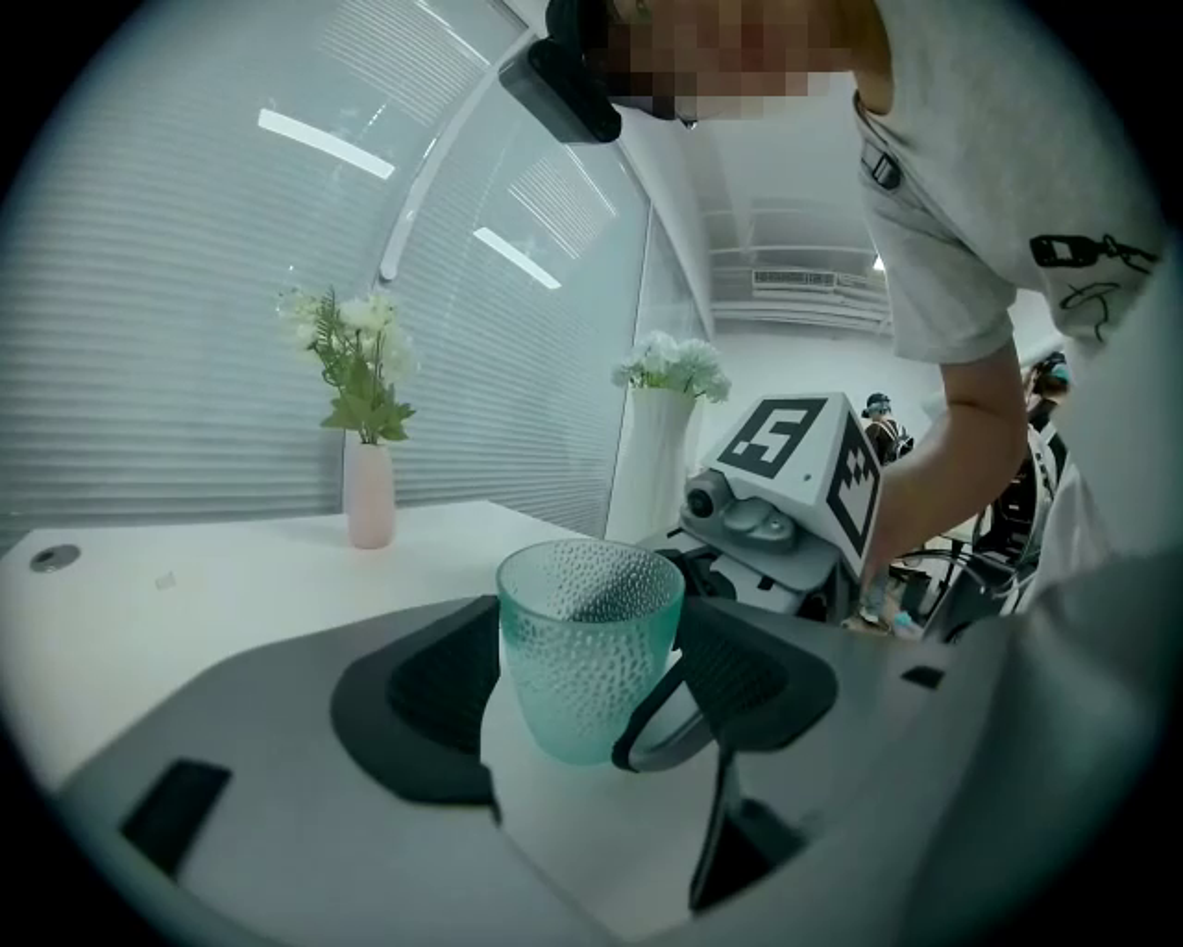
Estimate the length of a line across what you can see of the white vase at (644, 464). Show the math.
Actual size ~ 7.2 cm
Edge pixels: (622, 461), (684, 471)
Size in pixels = sqrt((684 - 622)**2 + (471 - 461)**2) = 63 px
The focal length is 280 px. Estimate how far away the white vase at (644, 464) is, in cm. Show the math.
Depth = focal length * actual size / size in pixels = 280 * 7.2 / 63 = 32.0 cm
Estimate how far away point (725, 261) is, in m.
2.597
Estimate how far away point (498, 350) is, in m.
0.673
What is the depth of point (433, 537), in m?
0.369
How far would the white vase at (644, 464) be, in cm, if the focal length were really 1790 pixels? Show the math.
Depth = focal length * actual size / size in pixels = 1790 * 7.2 / 63 = 204.6 cm
